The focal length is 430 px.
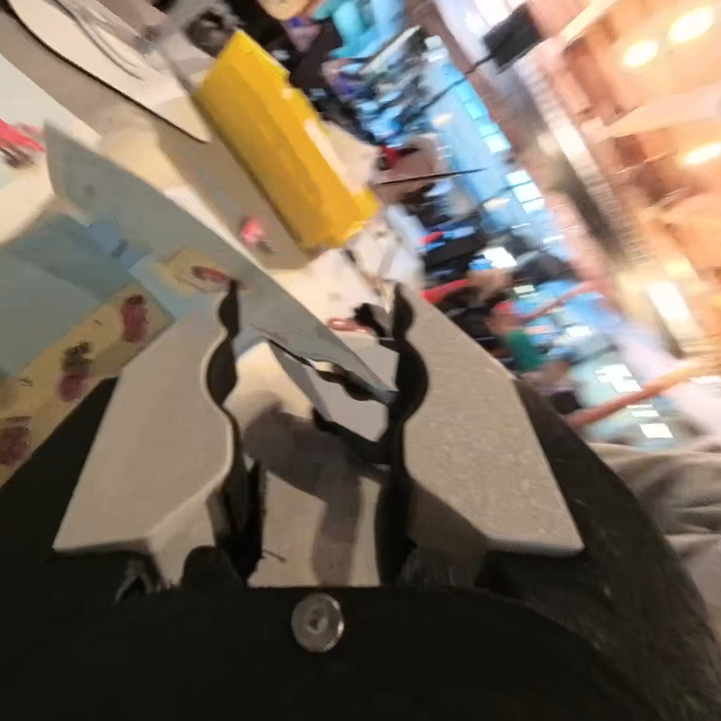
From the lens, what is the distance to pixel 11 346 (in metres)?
0.161

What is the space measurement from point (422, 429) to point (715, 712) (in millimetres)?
48

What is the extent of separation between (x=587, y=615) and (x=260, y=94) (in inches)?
24.56

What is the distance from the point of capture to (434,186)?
13.675 feet

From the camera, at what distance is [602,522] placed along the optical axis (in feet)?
0.233

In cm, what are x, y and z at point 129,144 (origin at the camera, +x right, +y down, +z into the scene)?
(-19.8, -18.5, 33.5)

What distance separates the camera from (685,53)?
4089 mm

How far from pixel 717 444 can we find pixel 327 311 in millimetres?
6468

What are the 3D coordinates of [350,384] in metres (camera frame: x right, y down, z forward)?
(-0.008, 0.014, 0.280)

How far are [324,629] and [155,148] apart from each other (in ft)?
1.445

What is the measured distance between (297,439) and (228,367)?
0.779 feet

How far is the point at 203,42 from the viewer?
3.143 metres

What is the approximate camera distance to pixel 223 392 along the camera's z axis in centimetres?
10.0

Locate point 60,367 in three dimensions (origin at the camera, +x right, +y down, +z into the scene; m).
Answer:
(-0.132, 0.003, 0.175)

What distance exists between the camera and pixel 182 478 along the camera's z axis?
70 mm

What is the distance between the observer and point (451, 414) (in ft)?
0.286

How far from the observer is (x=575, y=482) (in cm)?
7.7
